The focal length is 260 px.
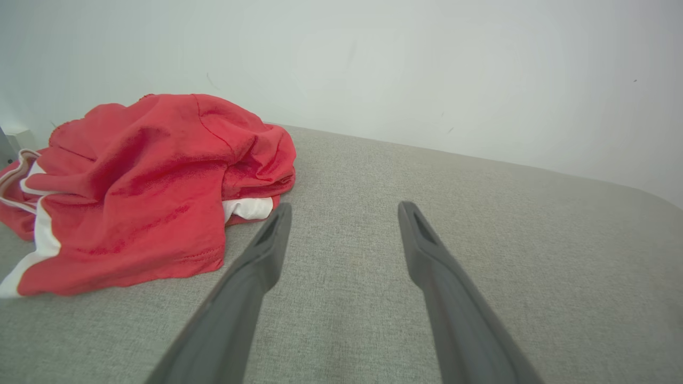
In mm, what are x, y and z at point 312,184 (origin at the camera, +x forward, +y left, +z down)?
(306, 35, -24)

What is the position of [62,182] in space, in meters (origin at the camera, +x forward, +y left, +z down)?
(0.181, 0.208, -0.017)

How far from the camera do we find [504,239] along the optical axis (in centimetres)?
27.8

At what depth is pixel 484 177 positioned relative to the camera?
15.57 inches

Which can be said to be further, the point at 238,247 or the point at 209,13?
the point at 209,13

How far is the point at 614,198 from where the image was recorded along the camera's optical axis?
16.81 inches

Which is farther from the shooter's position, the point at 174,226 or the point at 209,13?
the point at 209,13

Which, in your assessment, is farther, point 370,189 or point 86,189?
point 370,189

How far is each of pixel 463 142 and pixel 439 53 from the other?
216 millimetres

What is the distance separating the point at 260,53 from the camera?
55.5 centimetres

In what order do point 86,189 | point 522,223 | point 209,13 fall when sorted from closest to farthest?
point 86,189 < point 522,223 < point 209,13

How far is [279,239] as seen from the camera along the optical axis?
0.300 ft

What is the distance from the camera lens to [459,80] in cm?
56.5

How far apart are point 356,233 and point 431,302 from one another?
0.178 metres

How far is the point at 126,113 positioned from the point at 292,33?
1.428 feet

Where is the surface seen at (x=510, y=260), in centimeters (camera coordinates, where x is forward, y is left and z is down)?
(25.6, -16.9, 5.5)

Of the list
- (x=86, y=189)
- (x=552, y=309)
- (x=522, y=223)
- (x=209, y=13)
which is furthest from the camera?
(x=209, y=13)

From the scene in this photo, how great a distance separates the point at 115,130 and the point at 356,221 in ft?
0.735

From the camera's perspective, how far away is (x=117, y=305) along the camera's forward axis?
0.178m

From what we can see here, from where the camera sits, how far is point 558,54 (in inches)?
20.63

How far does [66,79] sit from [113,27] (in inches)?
8.10

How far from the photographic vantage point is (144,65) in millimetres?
577

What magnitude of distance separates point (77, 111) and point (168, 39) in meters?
0.349
